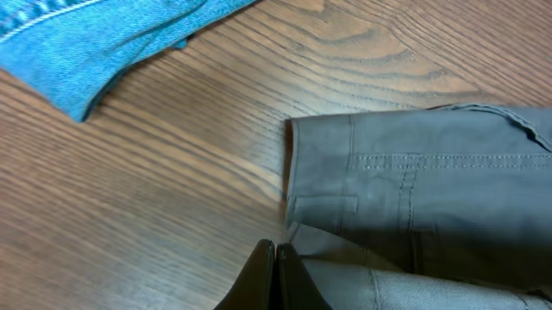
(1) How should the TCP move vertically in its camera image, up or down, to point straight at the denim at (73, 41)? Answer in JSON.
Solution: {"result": "up"}
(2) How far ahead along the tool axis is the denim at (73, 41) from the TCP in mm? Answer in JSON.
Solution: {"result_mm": 77}
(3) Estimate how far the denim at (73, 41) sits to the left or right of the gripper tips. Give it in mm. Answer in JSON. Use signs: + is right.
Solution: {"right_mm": -100}
